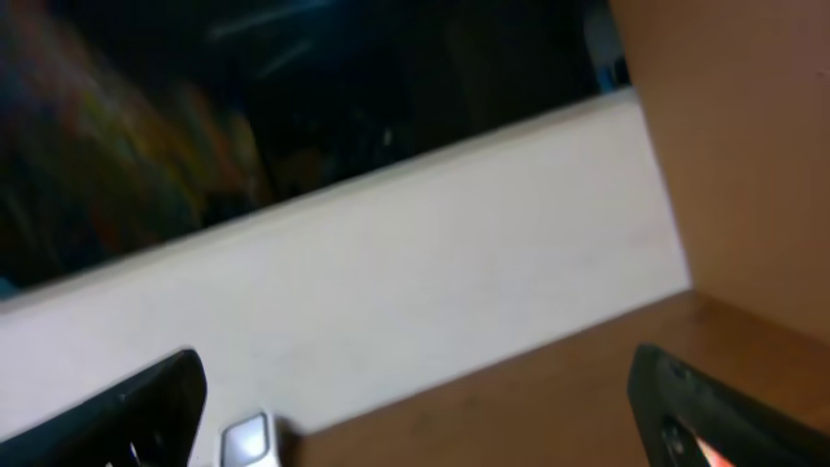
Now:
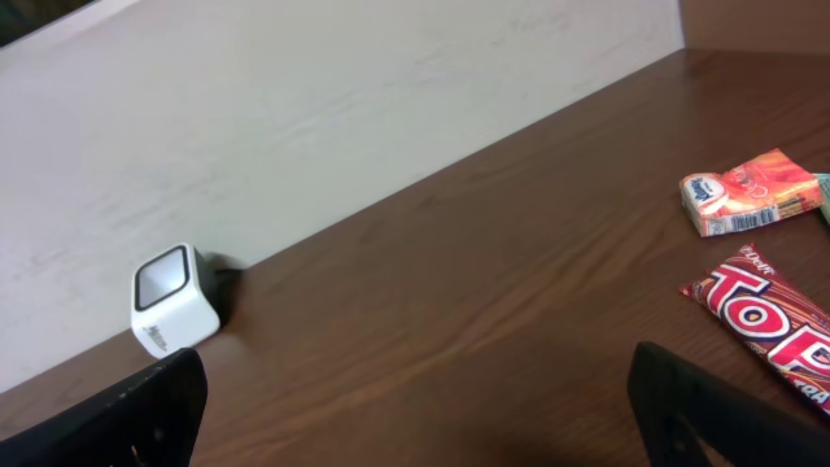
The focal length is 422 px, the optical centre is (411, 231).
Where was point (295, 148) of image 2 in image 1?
[367, 339]
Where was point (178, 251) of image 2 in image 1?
[260, 417]
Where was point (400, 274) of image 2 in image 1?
out of view
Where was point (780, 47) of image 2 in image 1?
[763, 315]
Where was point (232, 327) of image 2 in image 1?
out of view
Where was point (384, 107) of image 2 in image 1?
[443, 314]
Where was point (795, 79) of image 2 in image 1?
[775, 352]
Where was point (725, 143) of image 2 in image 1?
hidden
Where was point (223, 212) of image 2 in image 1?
[299, 383]
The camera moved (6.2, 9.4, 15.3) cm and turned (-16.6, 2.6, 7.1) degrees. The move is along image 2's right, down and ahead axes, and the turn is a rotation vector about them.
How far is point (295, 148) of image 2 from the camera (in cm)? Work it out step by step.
In image 1: (367, 339)
Lens distortion: small
Without the rotation = (367, 339) rotated by (16.6, -2.6, -7.1) degrees = (355, 221)
Parallax in y = 221 - 148 = 73 px
Pixels from centre = 221 - 231 = -10 px
Depth = (focal length · move down - pixels from centre · move ahead) / parallax = (422 · 9.4 - (-10) · 15.3) / 73 = (3966.8 - (-153)) / 73 = 4119.8 / 73 = 56.4 cm
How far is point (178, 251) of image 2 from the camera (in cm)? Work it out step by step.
In image 1: (260, 417)
Lens distortion: small
Without the rotation = (260, 417) rotated by (16.6, -2.6, -7.1) degrees = (267, 303)
Parallax in x = 267 - 178 = 89 px
Pixels from centre = 267 - 411 = -144 px
Depth = (focal length · move right - pixels from centre · move ahead) / parallax = (422 · 6.2 - (-144) · 15.3) / 89 = (2616.4 - (-2203.2)) / 89 = 4819.6 / 89 = 54.2 cm
